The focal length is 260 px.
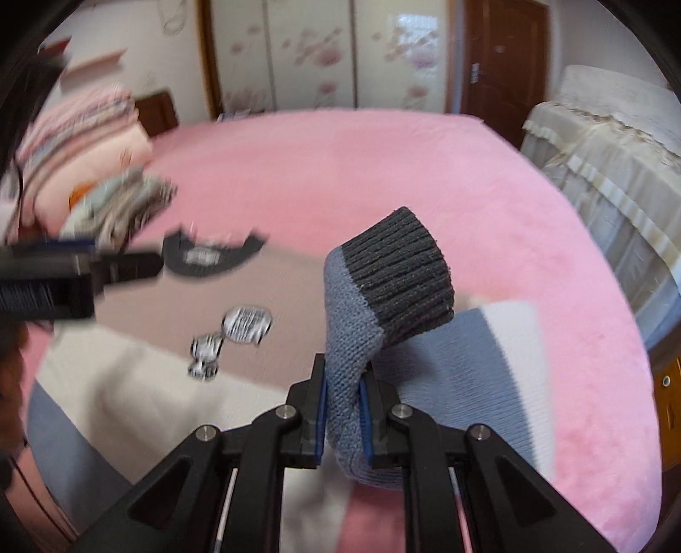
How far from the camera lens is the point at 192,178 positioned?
1.841 feet

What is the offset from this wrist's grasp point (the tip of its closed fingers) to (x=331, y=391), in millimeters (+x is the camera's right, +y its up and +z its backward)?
(-5, -3, 29)

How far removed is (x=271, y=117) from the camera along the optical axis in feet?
3.803

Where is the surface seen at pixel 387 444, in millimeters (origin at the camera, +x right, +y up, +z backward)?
(13, -44, -66)

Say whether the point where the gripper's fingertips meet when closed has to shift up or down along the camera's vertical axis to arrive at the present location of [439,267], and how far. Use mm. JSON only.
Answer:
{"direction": "up", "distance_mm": 47}

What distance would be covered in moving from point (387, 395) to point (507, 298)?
0.701 ft

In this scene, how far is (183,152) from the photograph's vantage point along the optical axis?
86.5cm

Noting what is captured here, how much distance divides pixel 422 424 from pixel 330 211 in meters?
0.329

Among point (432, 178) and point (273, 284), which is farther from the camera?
point (432, 178)

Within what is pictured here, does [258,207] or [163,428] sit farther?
[258,207]

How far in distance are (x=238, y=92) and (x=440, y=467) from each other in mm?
2656

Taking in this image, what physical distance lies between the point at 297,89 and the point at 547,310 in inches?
89.16

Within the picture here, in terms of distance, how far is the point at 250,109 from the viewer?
1.826 meters

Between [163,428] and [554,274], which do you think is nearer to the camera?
[163,428]

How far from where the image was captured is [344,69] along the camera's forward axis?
4.735 feet

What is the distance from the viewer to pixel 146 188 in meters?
0.390

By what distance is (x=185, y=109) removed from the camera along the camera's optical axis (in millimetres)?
1504

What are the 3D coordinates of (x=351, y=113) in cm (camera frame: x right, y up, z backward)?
(4.7, 86.7, -104.5)

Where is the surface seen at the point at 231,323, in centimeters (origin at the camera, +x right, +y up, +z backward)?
(-10.2, -2.8, -22.7)

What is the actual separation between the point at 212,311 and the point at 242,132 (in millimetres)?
1077

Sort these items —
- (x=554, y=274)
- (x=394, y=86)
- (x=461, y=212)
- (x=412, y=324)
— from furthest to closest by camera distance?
(x=394, y=86) → (x=461, y=212) → (x=554, y=274) → (x=412, y=324)

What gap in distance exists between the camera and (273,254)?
0.955ft

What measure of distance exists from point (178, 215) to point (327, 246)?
328 millimetres

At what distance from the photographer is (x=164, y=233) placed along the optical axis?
37.1cm

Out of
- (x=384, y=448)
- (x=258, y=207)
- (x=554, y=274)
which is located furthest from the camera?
(x=258, y=207)

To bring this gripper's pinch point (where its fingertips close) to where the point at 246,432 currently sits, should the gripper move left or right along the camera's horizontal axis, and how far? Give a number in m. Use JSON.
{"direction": "left", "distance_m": 0.031}

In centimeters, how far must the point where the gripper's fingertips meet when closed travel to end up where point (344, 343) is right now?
2.8
